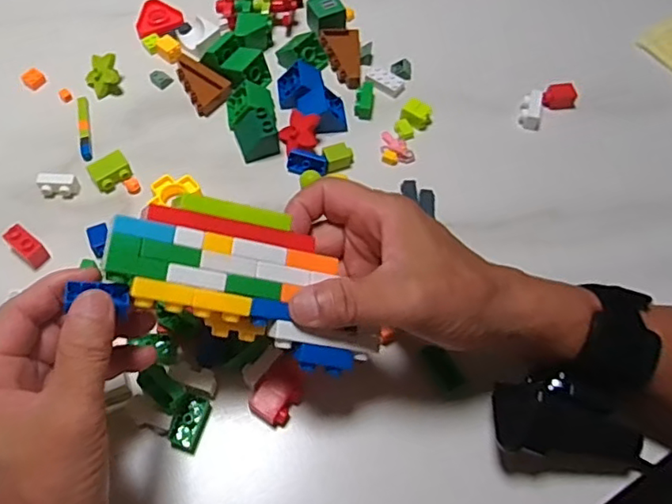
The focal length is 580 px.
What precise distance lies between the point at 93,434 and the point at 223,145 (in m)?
0.295

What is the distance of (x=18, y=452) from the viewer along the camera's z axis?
231 millimetres

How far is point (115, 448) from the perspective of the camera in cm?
35.3

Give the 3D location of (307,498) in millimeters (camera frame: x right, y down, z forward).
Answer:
(-21, 150, 373)

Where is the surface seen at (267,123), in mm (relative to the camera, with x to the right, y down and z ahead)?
(-57, -107, 460)

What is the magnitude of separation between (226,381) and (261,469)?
0.058 meters

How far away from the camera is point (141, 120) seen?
0.497 meters

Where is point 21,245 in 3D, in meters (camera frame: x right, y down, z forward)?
(-0.237, -0.004, 0.403)

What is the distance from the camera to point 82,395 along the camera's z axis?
245 mm

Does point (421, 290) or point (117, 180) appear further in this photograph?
point (117, 180)

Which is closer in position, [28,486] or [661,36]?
[28,486]

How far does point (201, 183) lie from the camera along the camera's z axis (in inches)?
18.38

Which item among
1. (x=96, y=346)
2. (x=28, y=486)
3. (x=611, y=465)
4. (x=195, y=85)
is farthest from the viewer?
(x=195, y=85)

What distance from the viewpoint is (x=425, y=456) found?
1.269 ft

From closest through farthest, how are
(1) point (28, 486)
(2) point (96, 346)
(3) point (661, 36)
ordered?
(1) point (28, 486), (2) point (96, 346), (3) point (661, 36)

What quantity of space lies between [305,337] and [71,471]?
0.133m

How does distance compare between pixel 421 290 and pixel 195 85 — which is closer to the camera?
pixel 421 290

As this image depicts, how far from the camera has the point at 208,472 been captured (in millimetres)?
366

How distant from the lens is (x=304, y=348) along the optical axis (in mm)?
321

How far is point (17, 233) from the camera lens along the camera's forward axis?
0.405 metres

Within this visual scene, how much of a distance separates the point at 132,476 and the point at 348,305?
173mm

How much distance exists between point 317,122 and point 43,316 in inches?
11.03

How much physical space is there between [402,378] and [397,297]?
109 millimetres
